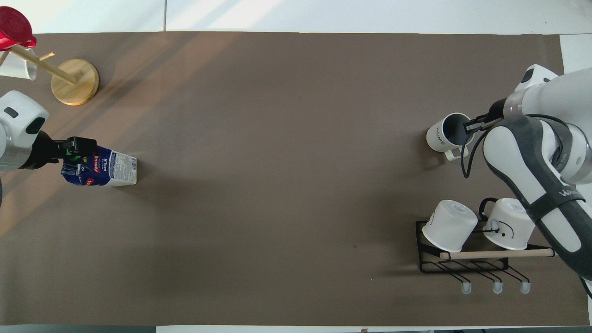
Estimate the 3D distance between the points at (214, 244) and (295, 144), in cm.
34.4
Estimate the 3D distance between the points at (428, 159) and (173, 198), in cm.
69.1
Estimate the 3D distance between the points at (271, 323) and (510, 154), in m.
0.665
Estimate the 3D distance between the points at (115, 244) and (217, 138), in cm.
38.4
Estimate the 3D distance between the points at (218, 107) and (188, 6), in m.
0.313
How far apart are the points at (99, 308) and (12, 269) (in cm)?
25.1
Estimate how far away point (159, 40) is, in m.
0.891
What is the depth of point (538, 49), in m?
0.884
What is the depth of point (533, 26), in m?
0.909
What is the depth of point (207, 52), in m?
0.889
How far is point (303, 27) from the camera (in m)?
0.905
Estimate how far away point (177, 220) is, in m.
0.842
